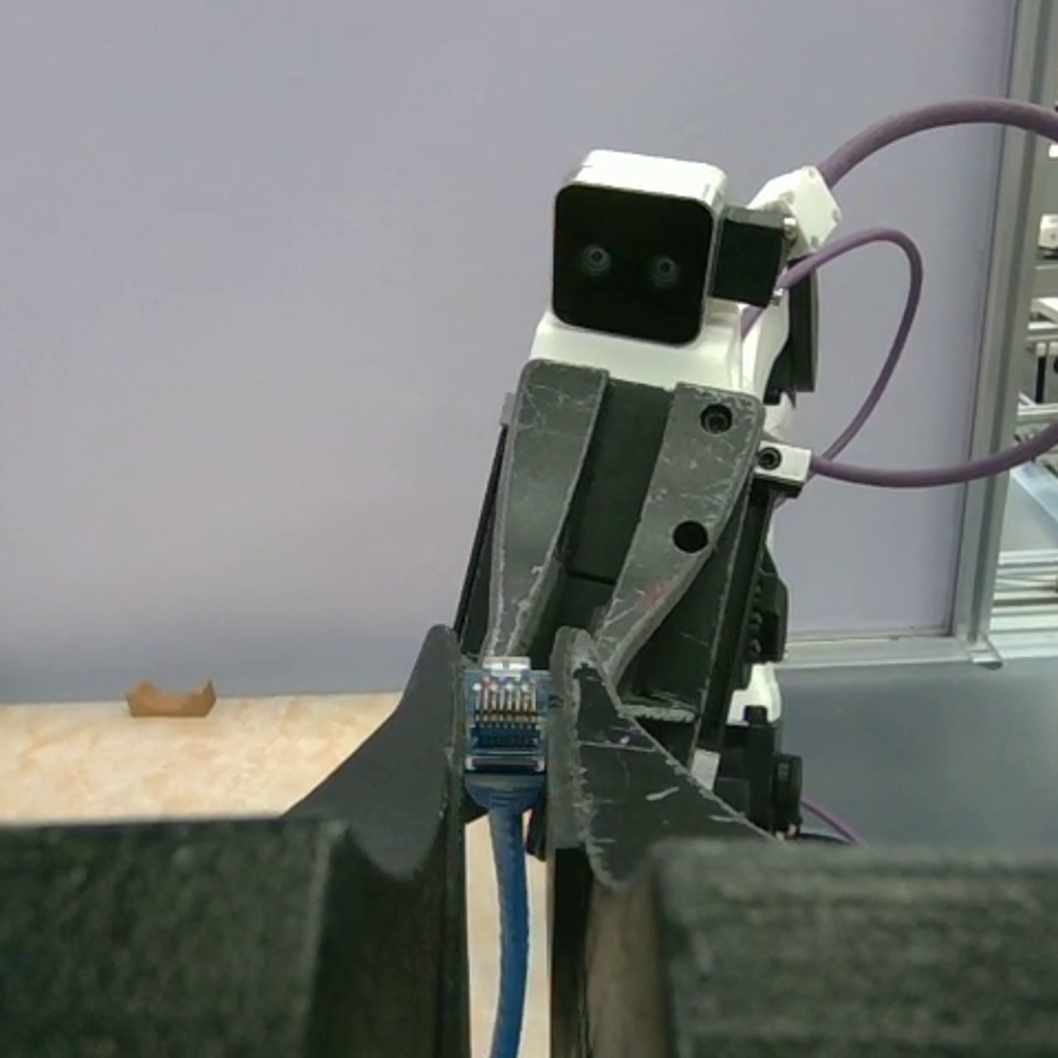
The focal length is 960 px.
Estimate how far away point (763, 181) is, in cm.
72.5
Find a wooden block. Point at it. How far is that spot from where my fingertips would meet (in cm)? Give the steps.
Where the fingertips would meet: at (517, 653), depth ≈ 14.9 cm
Wooden block: at (148, 699), depth ≈ 89.2 cm
Ahead = object depth − fingertip depth = 89.2 − 14.9 = 74.3 cm
Right of the fingertips ≈ -34.7 cm
Down from the fingertips ≈ 14.1 cm
Total distance = √(ahead² + right² + down²) = √(74.3² + (-34.7)² + 14.1²) = 83.2 cm
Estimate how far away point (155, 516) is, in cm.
89.6
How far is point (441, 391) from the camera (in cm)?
82.0
